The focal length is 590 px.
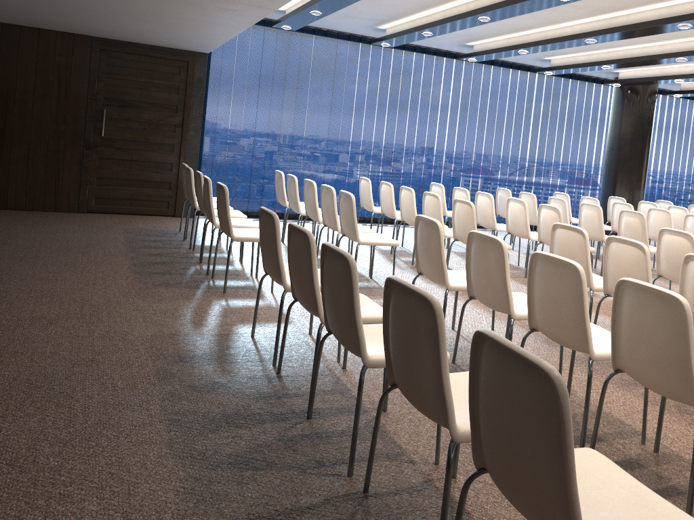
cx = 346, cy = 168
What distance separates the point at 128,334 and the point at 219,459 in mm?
1595

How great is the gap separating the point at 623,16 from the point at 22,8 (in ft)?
22.3

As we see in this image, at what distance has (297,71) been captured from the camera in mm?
9551

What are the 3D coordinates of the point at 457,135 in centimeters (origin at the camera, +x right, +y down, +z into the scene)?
(199, -59, 1073)

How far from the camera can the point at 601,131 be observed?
12.0 meters

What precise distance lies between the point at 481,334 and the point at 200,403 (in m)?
1.85

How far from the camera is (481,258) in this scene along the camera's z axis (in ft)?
11.6

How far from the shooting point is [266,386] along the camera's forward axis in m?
3.19

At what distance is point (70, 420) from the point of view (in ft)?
8.64

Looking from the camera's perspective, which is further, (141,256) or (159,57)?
(159,57)

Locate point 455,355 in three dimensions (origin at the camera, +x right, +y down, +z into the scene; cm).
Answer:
(70, 121, 384)

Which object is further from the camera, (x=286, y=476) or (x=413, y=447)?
(x=413, y=447)

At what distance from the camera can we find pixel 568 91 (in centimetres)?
1166

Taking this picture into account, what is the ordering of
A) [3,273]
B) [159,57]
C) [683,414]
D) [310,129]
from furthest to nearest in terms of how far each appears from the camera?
1. [310,129]
2. [159,57]
3. [3,273]
4. [683,414]

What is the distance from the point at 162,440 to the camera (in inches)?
100

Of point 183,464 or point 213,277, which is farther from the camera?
point 213,277

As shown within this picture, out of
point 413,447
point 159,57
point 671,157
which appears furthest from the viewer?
point 671,157

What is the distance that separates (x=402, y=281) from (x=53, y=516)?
4.64 feet

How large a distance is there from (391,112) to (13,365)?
7.77m

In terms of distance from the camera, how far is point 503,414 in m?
1.47

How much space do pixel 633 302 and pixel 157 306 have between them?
327 cm

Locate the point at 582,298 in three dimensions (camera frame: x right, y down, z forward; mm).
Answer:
(1124, 621, 2836)

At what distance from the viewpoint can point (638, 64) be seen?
8.73 metres
